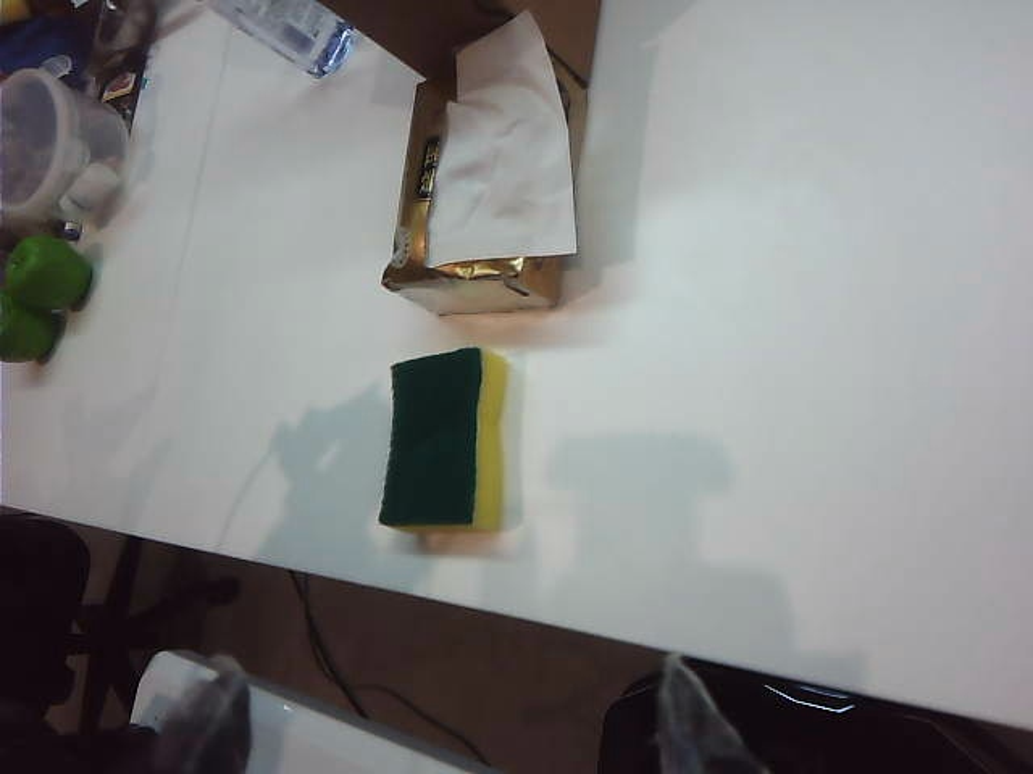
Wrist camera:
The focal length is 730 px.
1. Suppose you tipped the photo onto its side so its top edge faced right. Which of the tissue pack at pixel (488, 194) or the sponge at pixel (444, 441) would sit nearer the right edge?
the tissue pack
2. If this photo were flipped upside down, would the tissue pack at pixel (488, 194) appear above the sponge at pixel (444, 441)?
no
